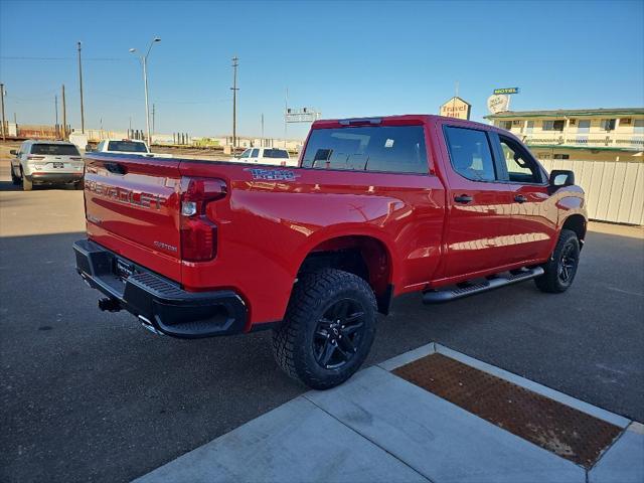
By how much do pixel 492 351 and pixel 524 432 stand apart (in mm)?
1253

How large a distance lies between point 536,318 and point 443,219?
202 cm

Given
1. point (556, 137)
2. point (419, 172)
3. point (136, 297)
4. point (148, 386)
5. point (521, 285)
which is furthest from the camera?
point (556, 137)

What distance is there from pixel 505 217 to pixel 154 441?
3593 mm

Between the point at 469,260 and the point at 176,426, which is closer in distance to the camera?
the point at 176,426

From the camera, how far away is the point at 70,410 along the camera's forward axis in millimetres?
2824

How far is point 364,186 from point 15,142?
6822 cm

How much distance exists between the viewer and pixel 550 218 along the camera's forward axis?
5.25 meters

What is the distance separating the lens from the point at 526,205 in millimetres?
4773

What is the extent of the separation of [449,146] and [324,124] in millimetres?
1367

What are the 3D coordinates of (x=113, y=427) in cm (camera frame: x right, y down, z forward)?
(-122, 108, 268)

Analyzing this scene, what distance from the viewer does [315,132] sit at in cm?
478

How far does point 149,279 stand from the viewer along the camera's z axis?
266 cm

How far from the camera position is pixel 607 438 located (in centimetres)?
276

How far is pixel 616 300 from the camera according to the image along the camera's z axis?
18.8ft

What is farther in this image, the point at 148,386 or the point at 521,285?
the point at 521,285

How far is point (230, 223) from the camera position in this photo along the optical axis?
7.97ft

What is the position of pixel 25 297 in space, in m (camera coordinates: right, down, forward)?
(-3.13, 0.59, 4.84)

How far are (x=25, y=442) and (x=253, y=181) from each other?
74.4 inches

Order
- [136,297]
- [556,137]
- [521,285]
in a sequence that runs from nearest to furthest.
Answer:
[136,297] < [521,285] < [556,137]

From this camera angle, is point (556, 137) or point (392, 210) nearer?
point (392, 210)

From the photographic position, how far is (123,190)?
2.95 m

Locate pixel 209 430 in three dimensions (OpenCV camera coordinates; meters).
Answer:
(-0.65, 1.10, 2.67)
